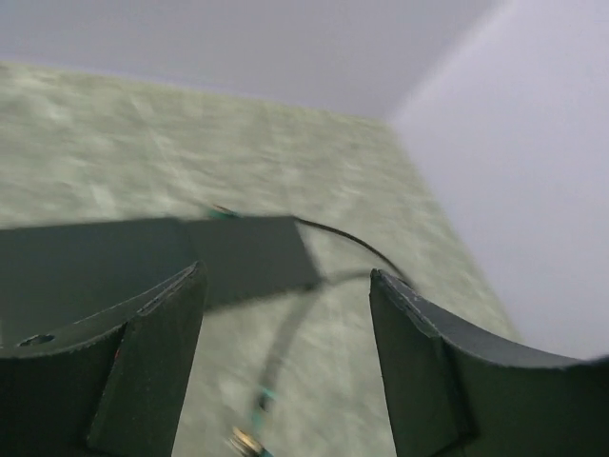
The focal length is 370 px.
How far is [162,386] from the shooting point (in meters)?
0.103

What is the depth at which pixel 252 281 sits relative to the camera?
0.399 metres

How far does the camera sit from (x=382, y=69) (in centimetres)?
70.9

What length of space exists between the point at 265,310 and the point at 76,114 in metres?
0.307

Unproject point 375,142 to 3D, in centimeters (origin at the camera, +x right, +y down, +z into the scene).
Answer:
(15.1, -18.5, 77.7)

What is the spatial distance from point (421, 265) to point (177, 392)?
1.866ft

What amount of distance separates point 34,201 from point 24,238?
6.1 centimetres

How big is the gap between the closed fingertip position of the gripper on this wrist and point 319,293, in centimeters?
33.3

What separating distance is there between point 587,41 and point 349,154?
1.386 ft

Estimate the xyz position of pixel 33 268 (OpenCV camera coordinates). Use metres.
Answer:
(-0.213, 0.030, 0.292)

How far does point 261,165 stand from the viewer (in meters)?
0.543

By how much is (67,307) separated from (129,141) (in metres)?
0.222

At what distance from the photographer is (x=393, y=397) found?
113mm

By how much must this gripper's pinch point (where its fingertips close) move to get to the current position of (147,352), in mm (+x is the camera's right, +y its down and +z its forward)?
(-33, 13, -56)

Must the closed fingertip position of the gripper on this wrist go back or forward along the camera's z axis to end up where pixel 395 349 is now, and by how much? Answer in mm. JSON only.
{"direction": "back", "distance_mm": 38}

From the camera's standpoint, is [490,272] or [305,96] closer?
[305,96]

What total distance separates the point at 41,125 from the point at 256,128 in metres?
0.286

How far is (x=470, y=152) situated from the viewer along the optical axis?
0.757 m

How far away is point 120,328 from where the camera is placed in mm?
83

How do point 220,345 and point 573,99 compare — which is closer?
point 220,345

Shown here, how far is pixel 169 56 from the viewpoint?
0.493 metres

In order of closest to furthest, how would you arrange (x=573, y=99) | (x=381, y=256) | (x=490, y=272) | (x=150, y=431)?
1. (x=150, y=431)
2. (x=381, y=256)
3. (x=573, y=99)
4. (x=490, y=272)

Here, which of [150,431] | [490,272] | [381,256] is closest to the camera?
[150,431]

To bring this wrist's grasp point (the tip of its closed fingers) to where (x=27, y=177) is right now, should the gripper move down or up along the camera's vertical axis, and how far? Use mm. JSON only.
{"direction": "up", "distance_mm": 68}

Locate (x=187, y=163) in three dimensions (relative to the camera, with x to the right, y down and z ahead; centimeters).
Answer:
(-14.5, -8.5, 46.9)

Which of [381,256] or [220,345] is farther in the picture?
[381,256]

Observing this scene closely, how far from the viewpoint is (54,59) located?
16.98 inches
